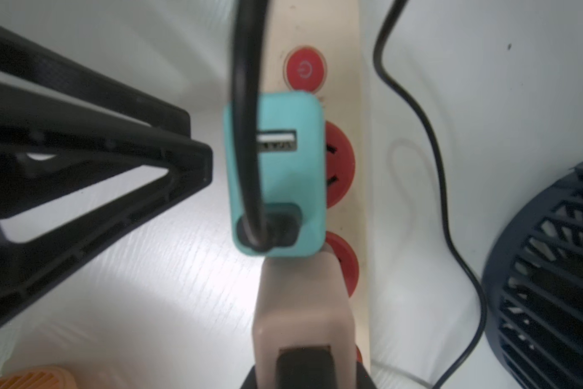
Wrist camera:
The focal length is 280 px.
> Distance the end effector must still advance to draw level with the power strip located at [312, 55]?
6.2 cm.
> What's the lateral misalignment of the teal charger located at [289, 113] relative to the jaws?
0.4 cm to the left.
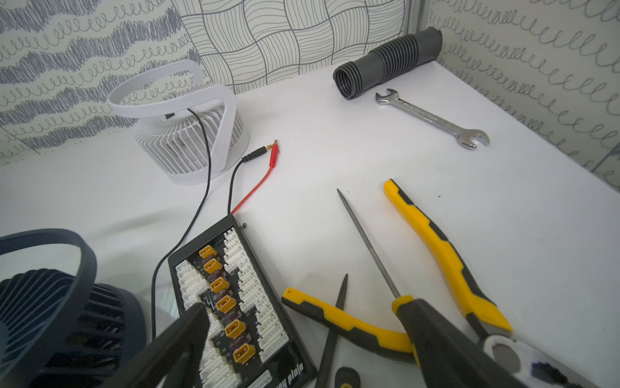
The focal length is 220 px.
> Distance the end effector must still advance to draw level with the power strip located at [255, 354]?
2.4 cm.
> What's the lateral misalignment of the power strip located at [255, 354] relative to the jaws?
3.7 cm to the left.
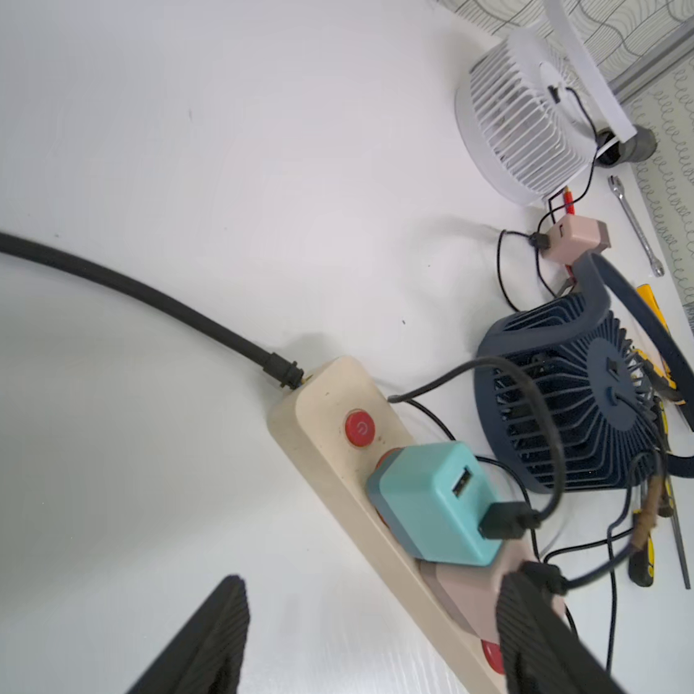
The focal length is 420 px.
> Distance the end effector must still advance to draw level with the teal adapter located at [428, 487]?
5.2 cm.
> What's the lateral misalignment of the pink plug adapter located at [576, 235] relative to the jaws?
18.3 cm to the right.
